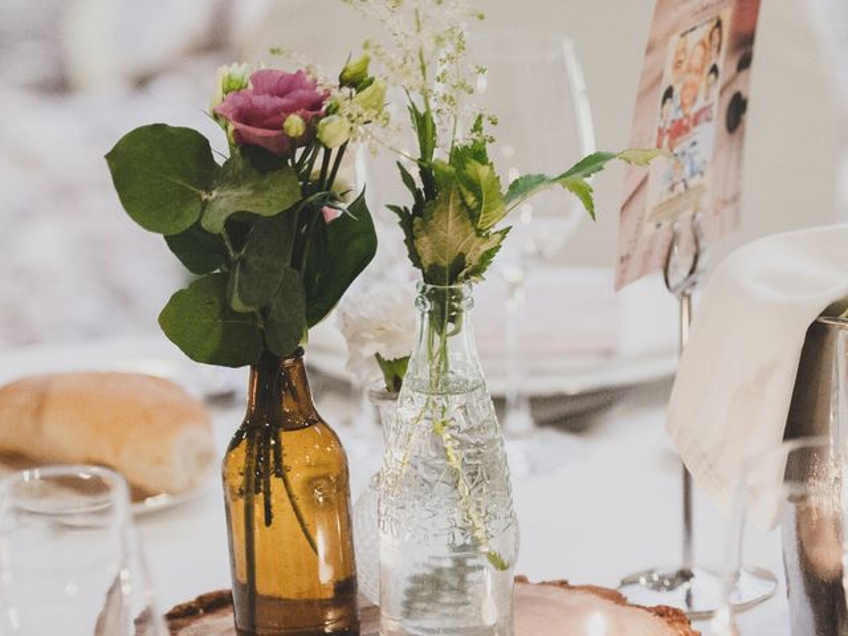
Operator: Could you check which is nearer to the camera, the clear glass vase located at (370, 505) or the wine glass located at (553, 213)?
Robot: the clear glass vase
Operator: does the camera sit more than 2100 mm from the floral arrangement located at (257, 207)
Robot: no
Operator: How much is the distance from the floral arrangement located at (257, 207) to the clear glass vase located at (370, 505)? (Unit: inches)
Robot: about 7.2 in
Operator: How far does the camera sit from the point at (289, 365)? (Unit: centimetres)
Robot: about 92.2 cm
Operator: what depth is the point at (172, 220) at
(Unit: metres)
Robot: about 0.880 m
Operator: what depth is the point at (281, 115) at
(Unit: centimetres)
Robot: about 86.4 cm
